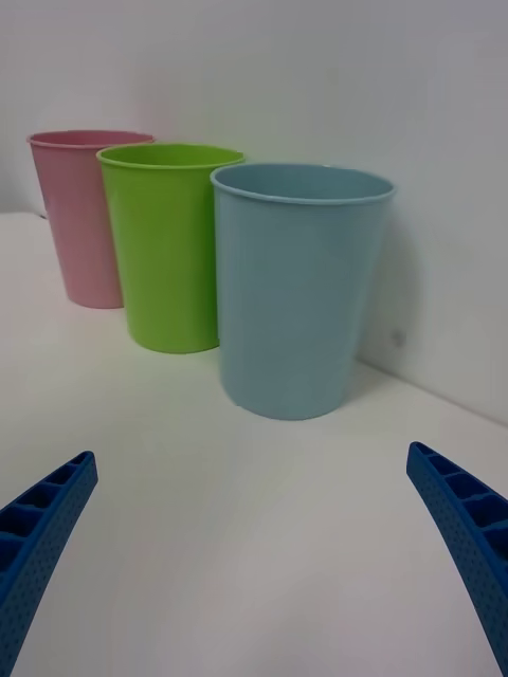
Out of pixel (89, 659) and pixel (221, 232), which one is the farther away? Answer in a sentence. The farther one is pixel (221, 232).
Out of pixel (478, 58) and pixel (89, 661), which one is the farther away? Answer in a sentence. The farther one is pixel (478, 58).
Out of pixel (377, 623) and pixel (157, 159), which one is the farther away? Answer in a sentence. The farther one is pixel (157, 159).
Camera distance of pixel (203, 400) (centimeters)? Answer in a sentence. Pixel (203, 400) sits about 44.8 cm away.
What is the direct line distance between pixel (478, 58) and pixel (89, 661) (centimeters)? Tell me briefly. Best guess: 51.6 cm.
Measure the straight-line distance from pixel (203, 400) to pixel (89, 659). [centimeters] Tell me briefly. Just about 24.4 cm.
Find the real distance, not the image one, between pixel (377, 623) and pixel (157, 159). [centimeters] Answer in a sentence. The distance is about 53.2 cm.
